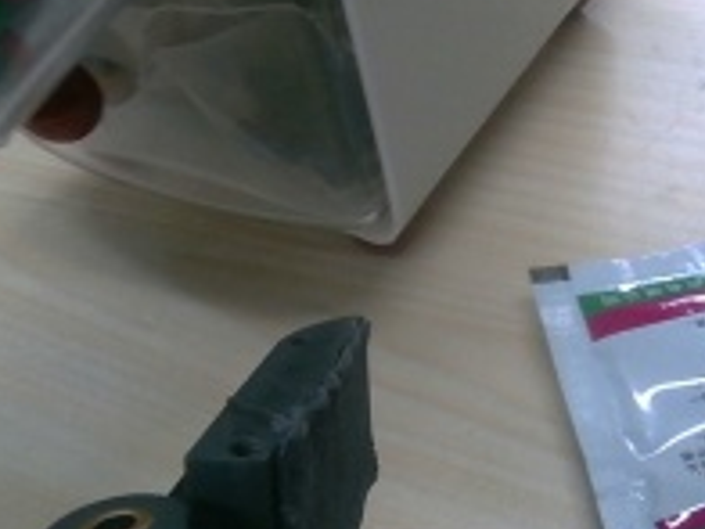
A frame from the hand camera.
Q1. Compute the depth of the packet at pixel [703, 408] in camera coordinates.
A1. Approx. 5.8 in.

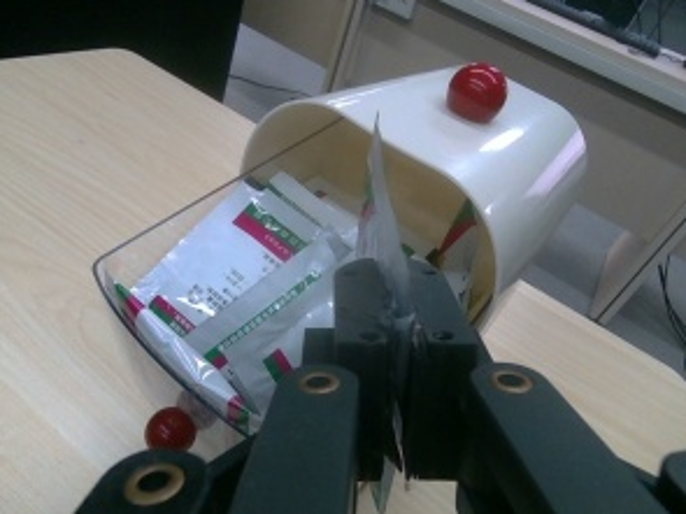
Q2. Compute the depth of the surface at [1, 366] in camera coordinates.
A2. Approx. 11.6 in.

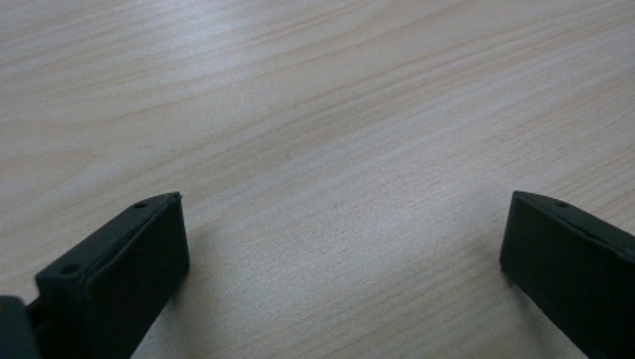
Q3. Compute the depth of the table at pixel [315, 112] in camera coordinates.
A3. Approx. 5.0 in.

